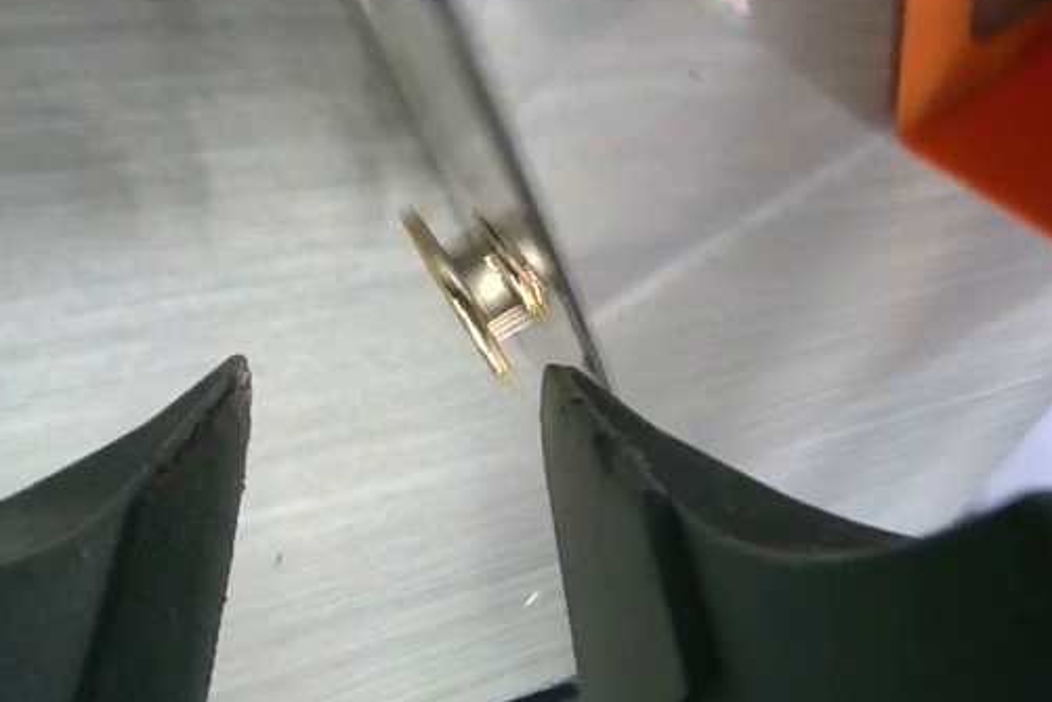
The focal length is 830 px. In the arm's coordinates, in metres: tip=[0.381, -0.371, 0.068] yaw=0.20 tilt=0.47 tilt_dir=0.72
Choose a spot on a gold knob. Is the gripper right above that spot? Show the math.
Gold knob: pixel (507, 293)
Where the gripper would land: (314, 233)
Error right in the image: about 0.026 m
Error up in the image: about 0.004 m
Image right, in the arm's axes = (cos(yaw), sin(yaw)) = (cos(0.20), sin(0.20)) = (0.980, 0.199)
Image up, in the arm's axes = (-sin(yaw), cos(yaw)) = (-0.199, 0.980)
Move = error right * image right + error up * image up = 0.026 * (0.980, 0.199) + 0.004 * (-0.199, 0.980) = (0.025, 0.009) m
Target = tip + move = (0.381, -0.371) + (0.025, 0.009) = (0.406, -0.362) m
Length of the move = sqrt(0.025^2 + 0.009^2) = 0.027 m
Lined up (within 0.02 m)? 0.027 >= 0.02, so no
